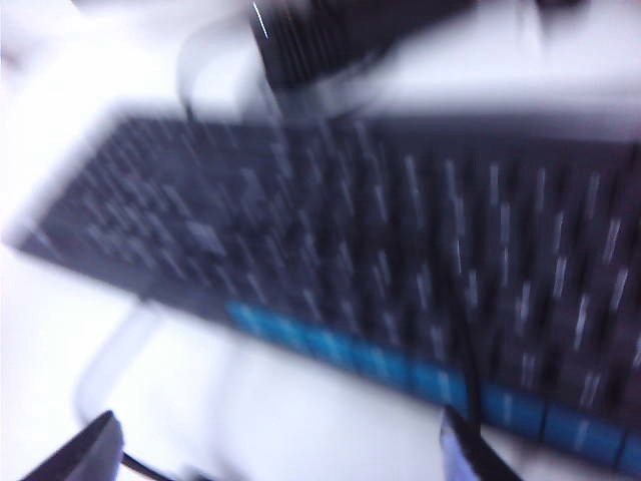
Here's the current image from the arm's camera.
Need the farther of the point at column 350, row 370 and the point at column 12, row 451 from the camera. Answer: the point at column 12, row 451
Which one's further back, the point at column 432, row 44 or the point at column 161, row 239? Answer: the point at column 432, row 44
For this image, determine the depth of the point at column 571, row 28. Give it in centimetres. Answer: 27.7 centimeters
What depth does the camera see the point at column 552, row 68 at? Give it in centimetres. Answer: 26.4 centimeters
